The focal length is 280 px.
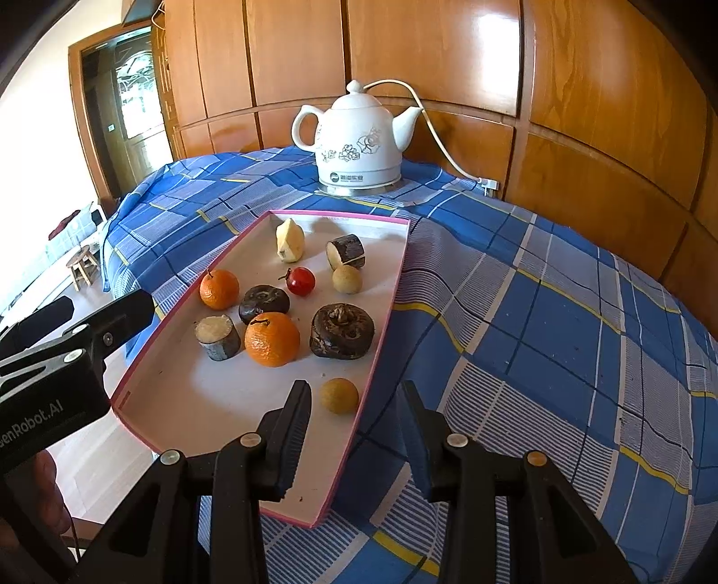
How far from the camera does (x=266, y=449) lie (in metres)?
0.07

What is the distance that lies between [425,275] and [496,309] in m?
0.08

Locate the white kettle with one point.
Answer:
(359, 139)

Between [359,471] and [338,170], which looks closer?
[359,471]

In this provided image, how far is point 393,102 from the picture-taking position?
449 mm

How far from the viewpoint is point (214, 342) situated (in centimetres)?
19.2

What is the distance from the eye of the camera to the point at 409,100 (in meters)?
0.43

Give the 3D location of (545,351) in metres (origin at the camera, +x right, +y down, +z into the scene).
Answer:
(0.177, 0.034, 0.208)

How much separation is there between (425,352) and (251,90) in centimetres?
92.7

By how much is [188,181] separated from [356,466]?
838 millimetres

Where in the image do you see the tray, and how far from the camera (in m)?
(179,360), 0.210 m

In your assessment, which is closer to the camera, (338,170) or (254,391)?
(254,391)

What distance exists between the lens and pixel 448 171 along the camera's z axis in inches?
19.26

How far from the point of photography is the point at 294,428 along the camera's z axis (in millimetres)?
86

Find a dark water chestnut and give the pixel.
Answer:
[264, 304]

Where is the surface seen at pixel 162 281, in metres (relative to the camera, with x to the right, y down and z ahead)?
(-0.246, -0.042, 0.293)

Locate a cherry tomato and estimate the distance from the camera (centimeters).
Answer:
(300, 281), 24.3 centimeters

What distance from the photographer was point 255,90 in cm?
61.1

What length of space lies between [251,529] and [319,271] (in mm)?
254

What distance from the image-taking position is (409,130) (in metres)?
0.36

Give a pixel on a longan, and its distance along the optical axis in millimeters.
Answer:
(346,279), 241 millimeters

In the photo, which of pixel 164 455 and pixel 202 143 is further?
pixel 202 143

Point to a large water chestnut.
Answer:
(341, 331)
